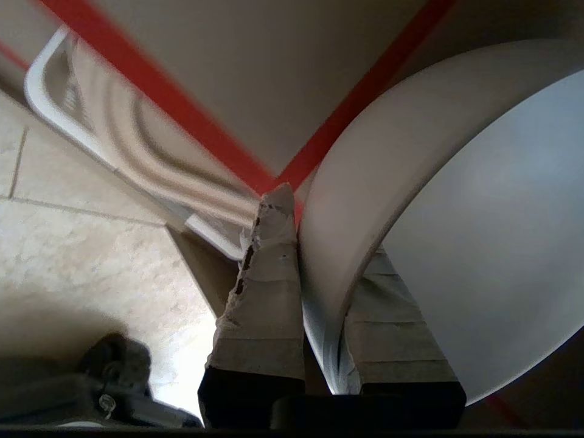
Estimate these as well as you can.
Q1. Estimate the extra distance from the camera to the point at (29, 169) compared with the point at (342, 53). [cm] Reply in plain English.
A1. Relative to the camera, the point at (29, 169) is deeper than the point at (342, 53) by 38.9 cm.

Q2. Which is closer to the camera if you compare the point at (239, 128) and the point at (61, 232)? Reply in plain English.
A2. For the point at (239, 128) versus the point at (61, 232), closer to the camera is the point at (239, 128).

Q3. How far is it from the point at (239, 128) over to the point at (342, 53)? [cm] Reply in plain English.
A3. The real-world distance between the point at (239, 128) and the point at (342, 53) is approximately 4.4 cm.

Q4. Work out how far the point at (252, 89) is from the camera's viewpoint. [cm] Reply in plain English.
A4. The point at (252, 89) lies at roughly 12.7 cm from the camera.

Q5. Estimate the distance between the camera and the point at (304, 119). [cm] Reply in plain English.
A5. The point at (304, 119) sits 14.1 cm from the camera.

Q6. Can you tell how far the point at (19, 264) is from the camera? [cm] Reply in plain English.
A6. The point at (19, 264) lies at roughly 56.5 cm from the camera.

